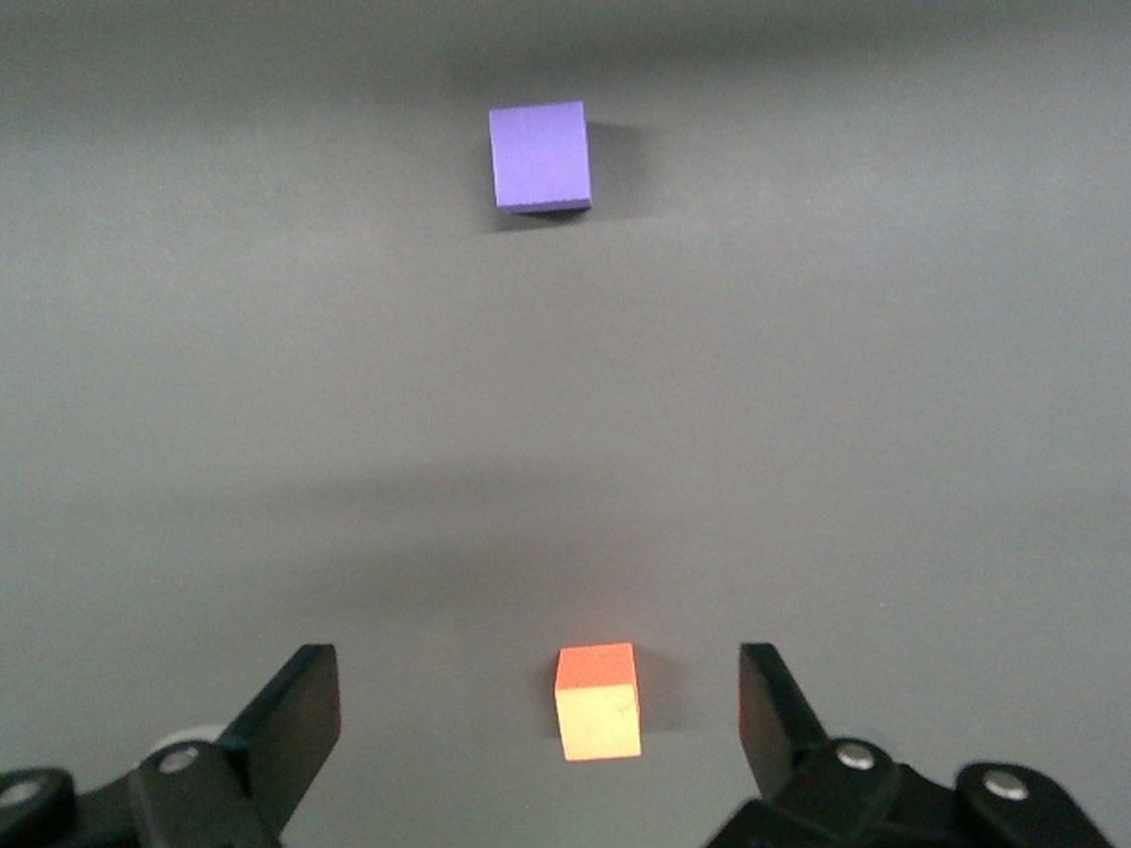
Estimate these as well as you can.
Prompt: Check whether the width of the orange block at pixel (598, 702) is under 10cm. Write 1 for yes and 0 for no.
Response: 1

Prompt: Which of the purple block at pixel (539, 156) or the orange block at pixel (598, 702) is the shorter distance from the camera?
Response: Should be the purple block.

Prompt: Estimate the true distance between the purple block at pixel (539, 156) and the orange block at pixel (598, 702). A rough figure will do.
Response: Approximately 40cm.

